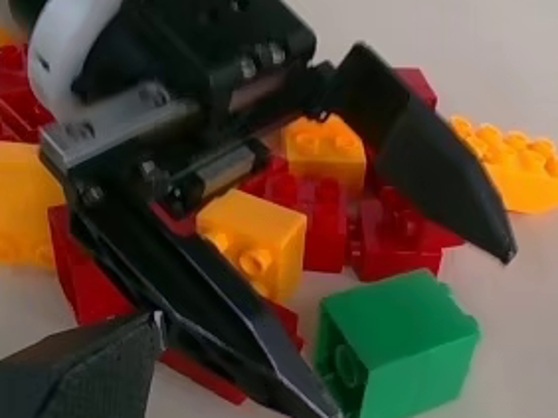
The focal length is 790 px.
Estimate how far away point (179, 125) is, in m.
0.182
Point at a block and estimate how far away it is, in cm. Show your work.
Location: (398, 351)
Edges: (371, 284), (423, 411)
Apparent size = √((423 − 371)² + (411 − 284)²) = 137 px
Actual size ≈ 4.0 cm
Distance = focal length × actual size / apparent size = 790 × 4.0 / 137 = 23.1 cm
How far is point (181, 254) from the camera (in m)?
0.172
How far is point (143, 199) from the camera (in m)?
0.173
